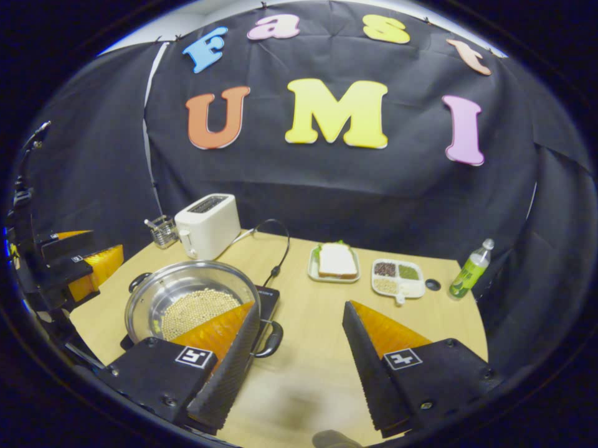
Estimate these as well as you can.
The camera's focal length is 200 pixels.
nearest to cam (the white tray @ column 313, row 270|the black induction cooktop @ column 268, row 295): The black induction cooktop
